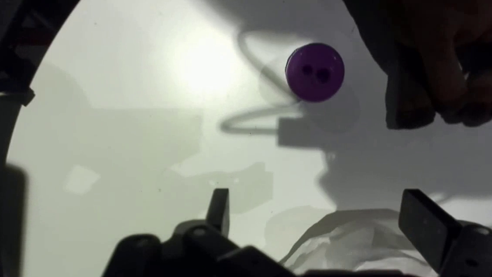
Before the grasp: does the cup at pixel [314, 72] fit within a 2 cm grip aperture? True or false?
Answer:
false
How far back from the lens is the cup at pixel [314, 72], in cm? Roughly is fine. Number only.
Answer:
25
